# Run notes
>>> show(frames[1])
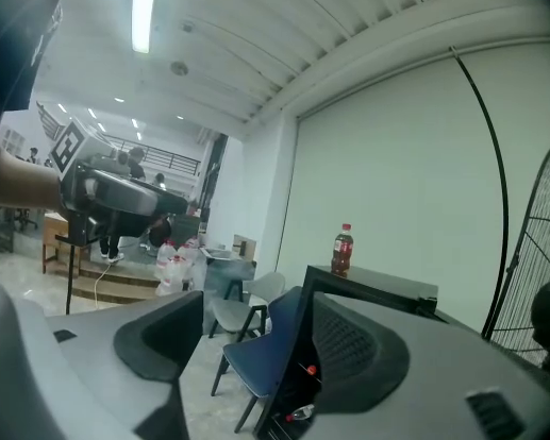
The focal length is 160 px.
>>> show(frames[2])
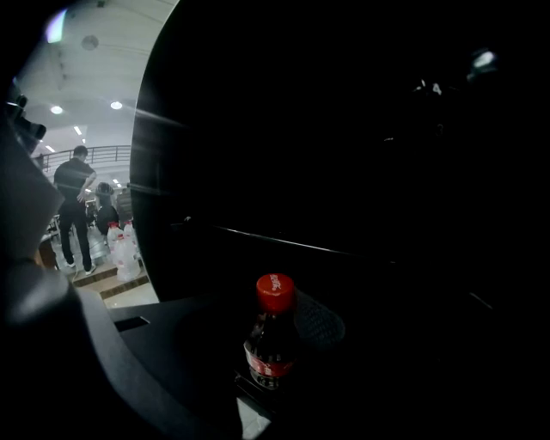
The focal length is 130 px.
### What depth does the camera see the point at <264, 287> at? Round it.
The depth is 10 cm.

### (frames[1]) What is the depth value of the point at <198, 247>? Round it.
Approximately 229 cm.

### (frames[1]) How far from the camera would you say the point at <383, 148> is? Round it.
It's roughly 98 cm from the lens.

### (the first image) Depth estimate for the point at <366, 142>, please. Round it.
109 cm or so.

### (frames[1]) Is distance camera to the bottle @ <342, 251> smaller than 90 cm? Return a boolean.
True

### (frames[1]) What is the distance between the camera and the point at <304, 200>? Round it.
I'd say 154 cm.

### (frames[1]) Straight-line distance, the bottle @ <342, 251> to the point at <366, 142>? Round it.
About 103 cm.

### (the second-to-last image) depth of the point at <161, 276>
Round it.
Roughly 165 cm from the viewpoint.

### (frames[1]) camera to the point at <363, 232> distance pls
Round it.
Maybe 105 cm.

